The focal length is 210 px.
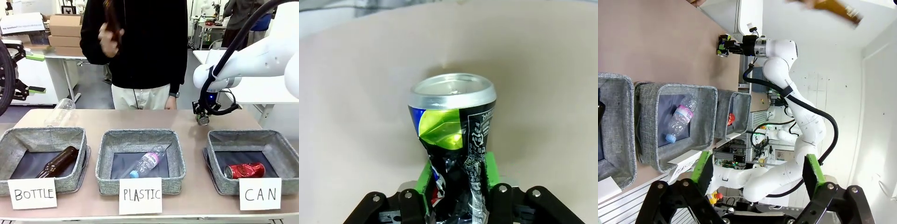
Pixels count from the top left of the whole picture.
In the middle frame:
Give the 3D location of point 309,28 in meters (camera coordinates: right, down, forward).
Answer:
(-0.115, -0.069, 0.142)

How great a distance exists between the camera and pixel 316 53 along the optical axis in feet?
0.461

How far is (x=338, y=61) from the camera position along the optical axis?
0.143 m

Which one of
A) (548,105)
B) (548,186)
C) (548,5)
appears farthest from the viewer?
(548,186)

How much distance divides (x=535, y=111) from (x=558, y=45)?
52 millimetres

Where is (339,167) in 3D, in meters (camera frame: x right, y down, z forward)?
(-0.103, 0.052, 0.178)

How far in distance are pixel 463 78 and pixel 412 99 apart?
0.029m

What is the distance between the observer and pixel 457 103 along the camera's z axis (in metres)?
0.099

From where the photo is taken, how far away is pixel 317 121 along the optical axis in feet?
0.530

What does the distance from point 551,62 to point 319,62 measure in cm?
17.3

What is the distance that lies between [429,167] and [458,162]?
0.092 ft

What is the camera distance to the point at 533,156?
16.7 cm

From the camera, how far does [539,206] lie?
8.9cm

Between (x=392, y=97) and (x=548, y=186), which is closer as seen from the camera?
(x=392, y=97)

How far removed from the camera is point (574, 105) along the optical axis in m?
0.149

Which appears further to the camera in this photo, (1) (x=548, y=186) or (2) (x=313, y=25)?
(1) (x=548, y=186)

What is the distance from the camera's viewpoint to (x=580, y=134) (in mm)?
158
